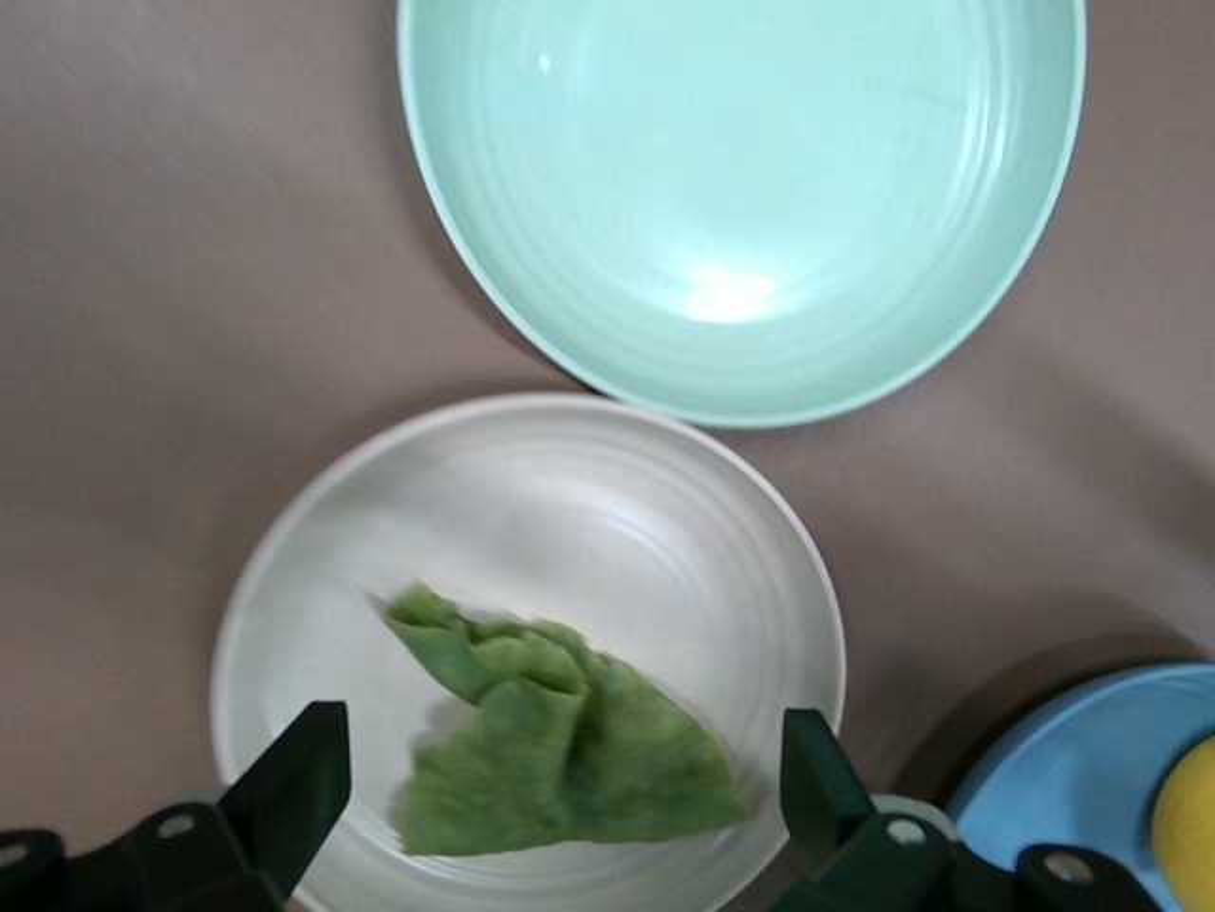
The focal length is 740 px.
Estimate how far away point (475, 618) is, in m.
0.243
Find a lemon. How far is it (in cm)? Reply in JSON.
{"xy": [1183, 816], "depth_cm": 28.4}
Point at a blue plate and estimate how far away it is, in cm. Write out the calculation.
Position in the image: (745, 209)
Edge pixels: (439, 213), (1046, 213)
Apparent size = 1046 - 439 = 607 px
Physical size ~ 18.2 cm
Distance from the camera = focal length * physical size / apparent size = 740 * 18.2 / 607 = 22.2 cm
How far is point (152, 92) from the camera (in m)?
0.205
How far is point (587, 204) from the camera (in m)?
0.224
